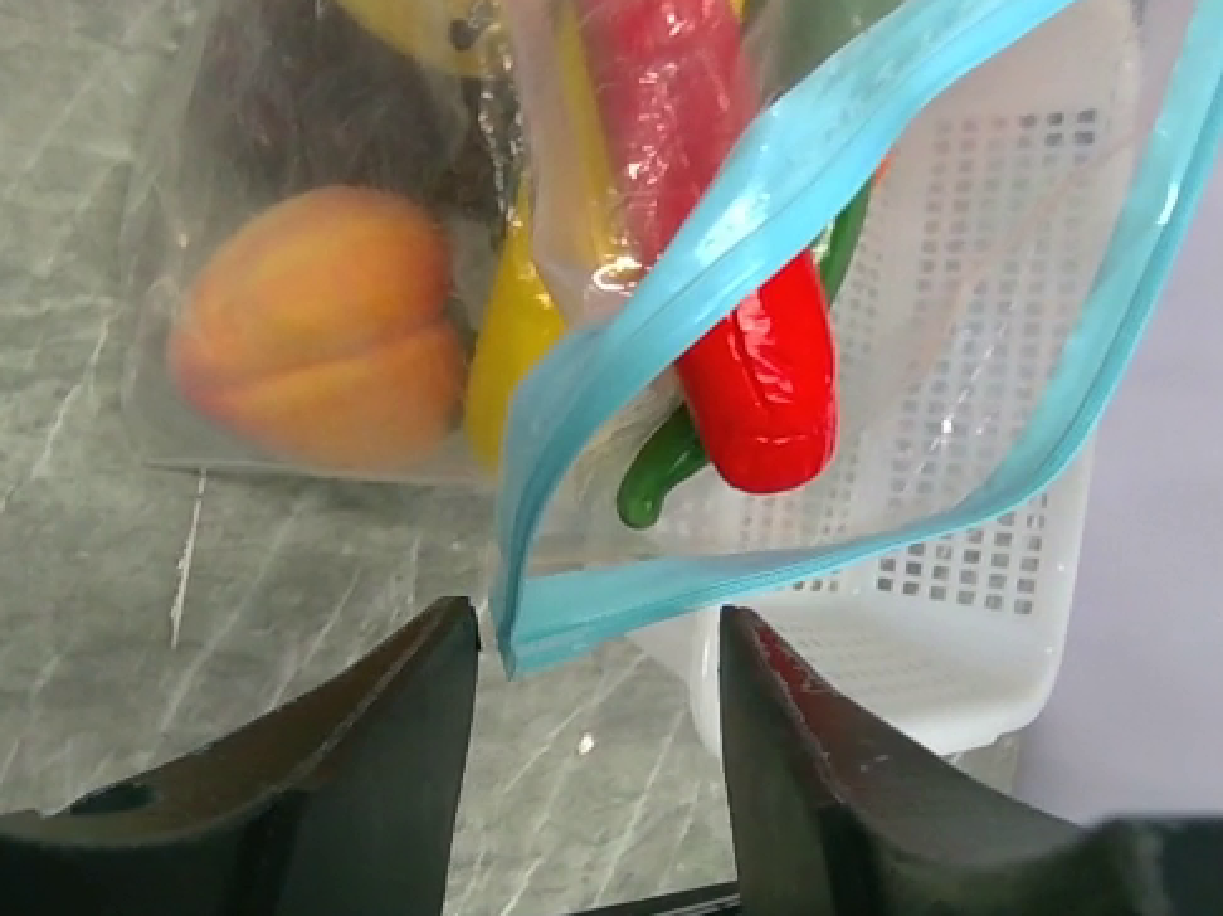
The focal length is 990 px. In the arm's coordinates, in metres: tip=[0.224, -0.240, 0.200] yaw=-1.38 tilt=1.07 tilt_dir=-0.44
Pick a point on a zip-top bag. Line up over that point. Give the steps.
Zip-top bag: pixel (859, 104)
Spot straight below the gripper: (137, 521)
Error right in the picture ≈ 0.017 m
Error up in the picture ≈ 0.073 m
Picture right, in the arm's axes = (cos(yaw), sin(yaw)) = (cos(-1.38), sin(-1.38)) = (0.190, -0.982)
Picture up, in the arm's axes = (-sin(yaw), cos(yaw)) = (0.982, 0.190)
Move = error right × picture right + error up × picture up = 0.017 × (0.190, -0.982) + 0.073 × (0.982, 0.190) = (0.075, -0.003) m
Goal = tip + move = (0.224, -0.240) + (0.075, -0.003) = (0.299, -0.243) m
Distance to move = √(0.075² + (-0.003)²) = 0.075 m
Lined up to begin with (within 0.02 m)? 0.075 ≥ 0.02, so no
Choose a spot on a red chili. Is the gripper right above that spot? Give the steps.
Red chili: pixel (786, 436)
Spot straight below the gripper: (137, 521)
Error right in the picture ≈ 0.044 m
Error up in the picture ≈ 0.027 m
Picture right, in the arm's axes = (cos(yaw), sin(yaw)) = (cos(-1.38), sin(-1.38)) = (0.190, -0.982)
Picture up, in the arm's axes = (-sin(yaw), cos(yaw)) = (0.982, 0.190)
Move = error right × picture right + error up × picture up = 0.044 × (0.190, -0.982) + 0.027 × (0.982, 0.190) = (0.035, -0.038) m
Goal = tip + move = (0.224, -0.240) + (0.035, -0.038) = (0.259, -0.278) m
Distance to move = √(0.035² + (-0.038)²) = 0.052 m
Lined up (within 0.02 m)? 0.052 ≥ 0.02, so no
